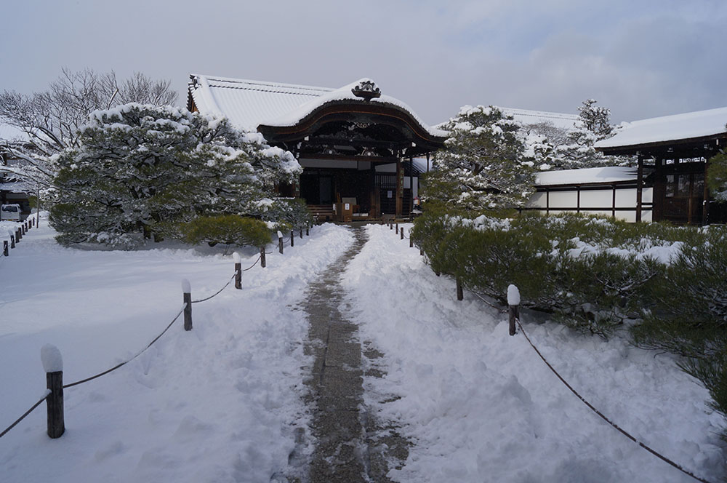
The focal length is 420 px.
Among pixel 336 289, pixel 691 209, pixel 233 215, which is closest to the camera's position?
pixel 336 289

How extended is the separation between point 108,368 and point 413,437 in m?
3.42

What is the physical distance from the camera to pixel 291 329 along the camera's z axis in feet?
20.8

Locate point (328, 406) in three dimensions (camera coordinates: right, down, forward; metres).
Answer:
(-0.34, 1.61, 4.07)

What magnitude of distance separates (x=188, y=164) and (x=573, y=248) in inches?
487

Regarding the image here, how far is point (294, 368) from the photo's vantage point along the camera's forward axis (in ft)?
16.1

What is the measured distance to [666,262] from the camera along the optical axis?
438cm

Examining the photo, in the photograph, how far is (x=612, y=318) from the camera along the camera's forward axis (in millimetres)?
5012

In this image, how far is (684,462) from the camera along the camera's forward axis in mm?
3031

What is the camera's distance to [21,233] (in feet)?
64.1

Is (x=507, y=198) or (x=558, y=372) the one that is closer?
(x=558, y=372)

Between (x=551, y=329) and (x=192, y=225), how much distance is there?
10628mm

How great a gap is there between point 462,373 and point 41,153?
34.4m

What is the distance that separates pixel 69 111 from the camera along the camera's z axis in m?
27.2

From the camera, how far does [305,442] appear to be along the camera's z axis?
3.46 m

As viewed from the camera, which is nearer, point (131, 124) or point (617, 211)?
point (131, 124)

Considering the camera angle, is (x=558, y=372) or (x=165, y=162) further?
(x=165, y=162)

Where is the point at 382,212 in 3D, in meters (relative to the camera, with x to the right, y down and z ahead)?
(1.17, -1.81, 26.34)

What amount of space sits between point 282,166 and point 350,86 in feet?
23.8

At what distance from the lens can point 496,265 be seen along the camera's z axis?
18.9 ft

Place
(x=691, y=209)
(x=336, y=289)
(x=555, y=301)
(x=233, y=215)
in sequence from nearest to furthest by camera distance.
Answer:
(x=555, y=301) → (x=336, y=289) → (x=233, y=215) → (x=691, y=209)

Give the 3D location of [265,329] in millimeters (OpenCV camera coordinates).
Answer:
(-1421, 1273, 6062)

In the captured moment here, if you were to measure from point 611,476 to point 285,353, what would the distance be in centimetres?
369
